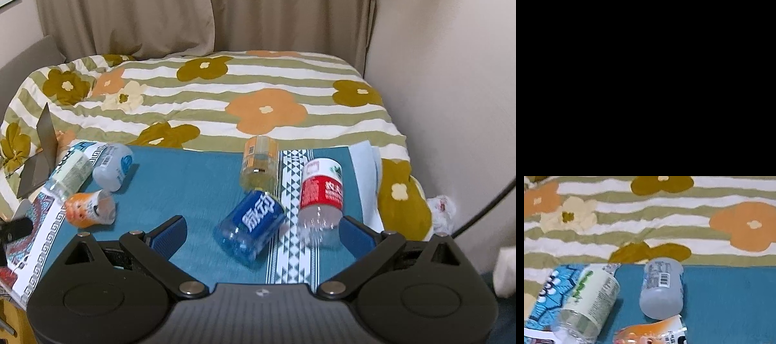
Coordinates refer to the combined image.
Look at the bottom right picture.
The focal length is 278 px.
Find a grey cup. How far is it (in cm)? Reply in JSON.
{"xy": [662, 292], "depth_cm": 36.7}
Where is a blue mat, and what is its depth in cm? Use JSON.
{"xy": [747, 317], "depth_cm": 39.4}
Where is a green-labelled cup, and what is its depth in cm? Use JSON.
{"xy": [590, 302], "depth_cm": 36.1}
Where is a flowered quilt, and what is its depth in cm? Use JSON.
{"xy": [710, 201], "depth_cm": 98.3}
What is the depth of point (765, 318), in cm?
38.9
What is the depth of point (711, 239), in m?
0.839
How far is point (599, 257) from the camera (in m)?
0.833
